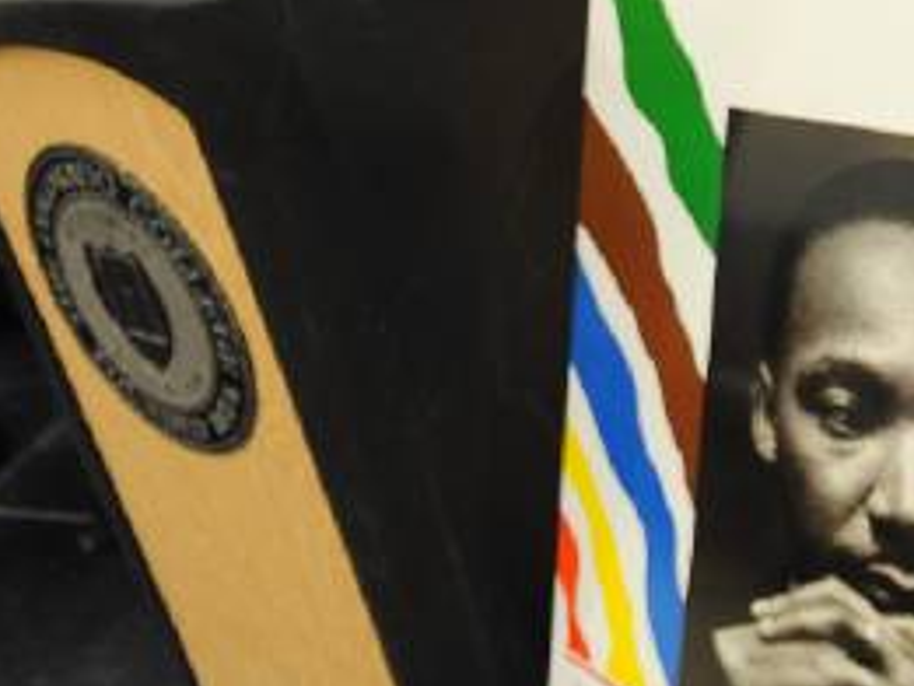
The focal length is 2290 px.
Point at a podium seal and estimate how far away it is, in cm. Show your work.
Location: (141, 299)
Edges: (43, 152), (236, 446)
Apparent size = √((236 - 43)² + (446 - 152)²) = 352 px
Real size ≈ 38.1 cm
Distance from the camera = focal length × real size / apparent size = 2290 × 38.1 / 352 = 247.9 cm
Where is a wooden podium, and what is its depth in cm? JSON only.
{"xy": [313, 362], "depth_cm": 229.6}
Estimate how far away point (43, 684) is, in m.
3.626
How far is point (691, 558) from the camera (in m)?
2.067
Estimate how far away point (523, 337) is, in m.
2.416
